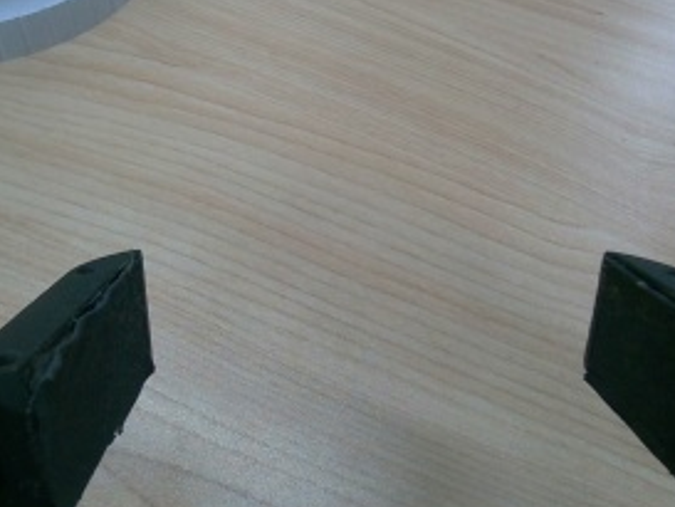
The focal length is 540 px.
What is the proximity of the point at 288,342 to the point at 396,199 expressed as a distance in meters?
0.064

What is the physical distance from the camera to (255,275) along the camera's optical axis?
0.511 feet

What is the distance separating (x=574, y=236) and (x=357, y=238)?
0.075 meters

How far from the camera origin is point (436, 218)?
17.8cm

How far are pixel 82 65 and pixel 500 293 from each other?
0.170 metres

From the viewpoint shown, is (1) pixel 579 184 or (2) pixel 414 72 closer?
(1) pixel 579 184

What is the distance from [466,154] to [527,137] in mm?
30

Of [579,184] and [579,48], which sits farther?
[579,48]

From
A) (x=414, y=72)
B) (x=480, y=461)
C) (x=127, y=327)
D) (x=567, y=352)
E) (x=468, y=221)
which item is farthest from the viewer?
(x=414, y=72)

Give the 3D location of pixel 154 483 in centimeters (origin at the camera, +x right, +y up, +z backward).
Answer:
(-4.1, -5.2, -12.0)

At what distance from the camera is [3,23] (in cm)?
18.4

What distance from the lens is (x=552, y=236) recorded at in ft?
0.595

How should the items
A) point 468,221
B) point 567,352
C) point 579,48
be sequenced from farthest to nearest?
point 579,48 > point 468,221 > point 567,352

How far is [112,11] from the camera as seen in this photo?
0.216 meters

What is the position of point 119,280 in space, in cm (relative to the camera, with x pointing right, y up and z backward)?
(-3.0, -0.4, -7.2)

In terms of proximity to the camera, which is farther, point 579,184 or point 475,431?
point 579,184

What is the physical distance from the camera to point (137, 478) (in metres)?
0.120

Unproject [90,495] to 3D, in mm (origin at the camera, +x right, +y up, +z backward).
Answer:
(-54, -53, -117)

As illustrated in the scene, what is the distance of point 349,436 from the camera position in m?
0.133

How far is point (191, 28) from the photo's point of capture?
0.718ft

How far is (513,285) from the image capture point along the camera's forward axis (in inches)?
6.57

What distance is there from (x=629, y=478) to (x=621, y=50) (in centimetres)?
20.3

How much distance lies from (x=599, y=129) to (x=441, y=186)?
81 mm
